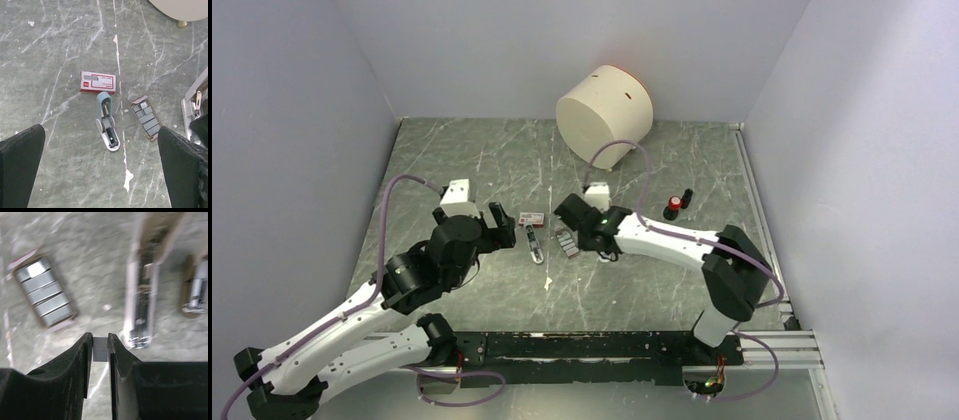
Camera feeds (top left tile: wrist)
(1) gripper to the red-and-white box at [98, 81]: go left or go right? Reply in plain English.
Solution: In this image, the red-and-white box at [98, 81] sits on the gripper's left.
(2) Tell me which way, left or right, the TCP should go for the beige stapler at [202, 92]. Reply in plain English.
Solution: In this image, the beige stapler at [202, 92] sits on the gripper's right.
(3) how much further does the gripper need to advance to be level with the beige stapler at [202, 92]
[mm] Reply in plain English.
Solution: Moving straight along its axis, the tool tip reaches the level of the beige stapler at [202, 92] after 202 millimetres.
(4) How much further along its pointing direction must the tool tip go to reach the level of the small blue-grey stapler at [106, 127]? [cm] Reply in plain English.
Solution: To be level with the small blue-grey stapler at [106, 127], the gripper must still advance 12.2 centimetres.
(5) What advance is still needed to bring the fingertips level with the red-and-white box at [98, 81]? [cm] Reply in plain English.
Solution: The forward offset of the red-and-white box at [98, 81] from the gripper's fingertips along the approach axis is 20.2 centimetres.
